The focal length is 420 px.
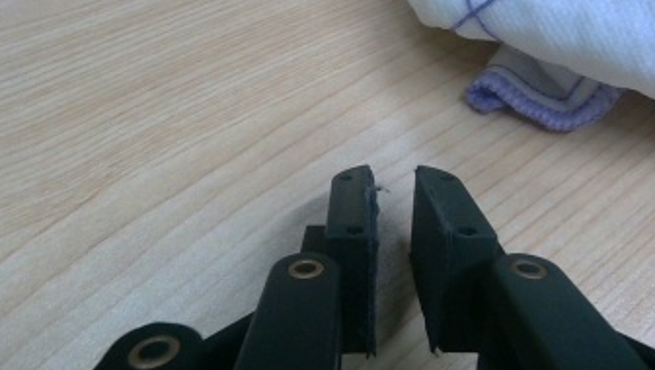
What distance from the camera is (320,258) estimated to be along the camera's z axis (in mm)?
69

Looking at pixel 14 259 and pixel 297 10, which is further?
pixel 297 10

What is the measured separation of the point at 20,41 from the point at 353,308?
0.152 meters

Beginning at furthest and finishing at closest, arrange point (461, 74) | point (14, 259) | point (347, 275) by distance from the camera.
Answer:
point (461, 74)
point (14, 259)
point (347, 275)

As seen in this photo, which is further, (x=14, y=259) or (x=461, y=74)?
(x=461, y=74)

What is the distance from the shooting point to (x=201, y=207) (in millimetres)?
118

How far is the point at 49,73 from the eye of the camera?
144 millimetres

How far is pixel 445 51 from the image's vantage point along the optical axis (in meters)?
0.144

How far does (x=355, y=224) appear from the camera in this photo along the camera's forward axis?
0.073 metres

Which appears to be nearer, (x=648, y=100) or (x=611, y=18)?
(x=611, y=18)

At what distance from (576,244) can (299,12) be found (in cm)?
11.9

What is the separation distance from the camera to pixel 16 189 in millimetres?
123

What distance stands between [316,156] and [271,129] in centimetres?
1.7

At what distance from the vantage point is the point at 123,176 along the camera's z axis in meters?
0.124

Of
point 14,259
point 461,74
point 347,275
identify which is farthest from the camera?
point 461,74

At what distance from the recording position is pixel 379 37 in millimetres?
148

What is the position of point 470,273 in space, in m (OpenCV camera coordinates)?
(0.025, 0.015, 0.071)

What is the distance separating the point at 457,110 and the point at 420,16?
0.100 feet

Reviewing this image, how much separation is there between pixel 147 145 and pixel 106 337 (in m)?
0.055

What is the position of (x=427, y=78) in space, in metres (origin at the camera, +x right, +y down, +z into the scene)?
(0.033, -0.035, 0.138)

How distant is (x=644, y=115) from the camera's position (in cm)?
12.8

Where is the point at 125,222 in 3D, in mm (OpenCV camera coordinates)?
(-54, 10, 117)

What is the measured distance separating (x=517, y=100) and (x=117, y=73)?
12.8cm
